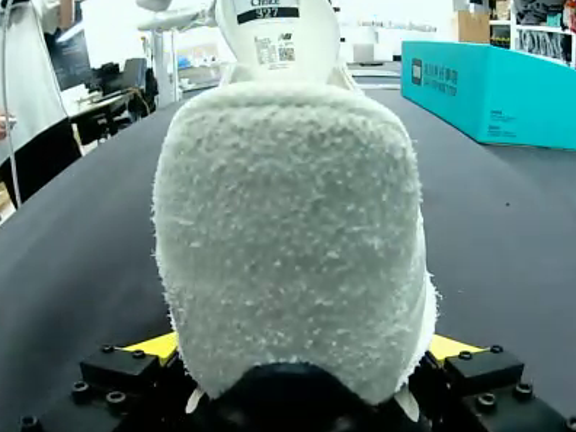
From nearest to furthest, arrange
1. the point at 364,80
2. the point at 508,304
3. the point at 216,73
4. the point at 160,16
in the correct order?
1. the point at 508,304
2. the point at 364,80
3. the point at 160,16
4. the point at 216,73

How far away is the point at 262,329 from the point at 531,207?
27.2 cm

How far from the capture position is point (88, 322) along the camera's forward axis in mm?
149

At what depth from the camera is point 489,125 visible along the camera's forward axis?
337 millimetres

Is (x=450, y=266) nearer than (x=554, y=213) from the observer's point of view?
Yes

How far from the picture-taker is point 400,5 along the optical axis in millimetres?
3500

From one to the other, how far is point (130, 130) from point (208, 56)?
396.8 centimetres

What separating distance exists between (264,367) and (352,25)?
425.3cm

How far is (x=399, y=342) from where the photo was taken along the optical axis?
0.064 meters

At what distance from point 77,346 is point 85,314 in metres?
0.026

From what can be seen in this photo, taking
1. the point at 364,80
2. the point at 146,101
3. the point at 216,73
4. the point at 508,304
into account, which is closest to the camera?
the point at 508,304

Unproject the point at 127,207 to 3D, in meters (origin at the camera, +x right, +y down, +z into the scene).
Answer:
(-0.159, -0.009, 0.272)

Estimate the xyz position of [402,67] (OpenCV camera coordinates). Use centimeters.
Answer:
(26.2, -34.8, 61.8)

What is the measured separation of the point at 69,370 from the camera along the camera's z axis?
0.118 m

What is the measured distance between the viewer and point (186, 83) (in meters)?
2.515

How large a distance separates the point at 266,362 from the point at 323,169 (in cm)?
4.3

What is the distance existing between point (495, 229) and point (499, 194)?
66mm

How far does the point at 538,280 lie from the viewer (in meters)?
0.142

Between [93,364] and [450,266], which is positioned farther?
[450,266]

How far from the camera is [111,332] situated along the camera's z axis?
142mm

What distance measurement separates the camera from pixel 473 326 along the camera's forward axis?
127 millimetres

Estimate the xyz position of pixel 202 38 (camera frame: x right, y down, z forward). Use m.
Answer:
(-1.237, -2.521, 3.714)
